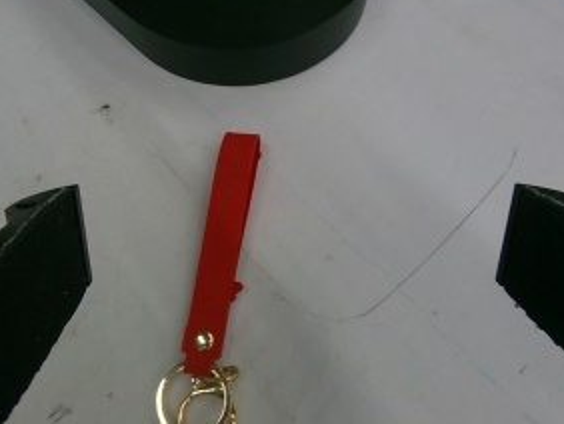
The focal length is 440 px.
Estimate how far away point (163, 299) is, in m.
0.189
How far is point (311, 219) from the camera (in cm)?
20.1
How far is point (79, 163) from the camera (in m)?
0.219
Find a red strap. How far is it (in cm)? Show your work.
Pixel: (219, 289)
Endpoints: (200, 374), (246, 134)
Apparent size = √((246 − 200)² + (374 − 134)²) = 244 px
Actual size ≈ 10.6 cm
Depth = focal length × actual size / apparent size = 440 × 10.6 / 244 = 19.1 cm
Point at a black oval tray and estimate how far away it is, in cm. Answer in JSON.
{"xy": [235, 13], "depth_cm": 25.1}
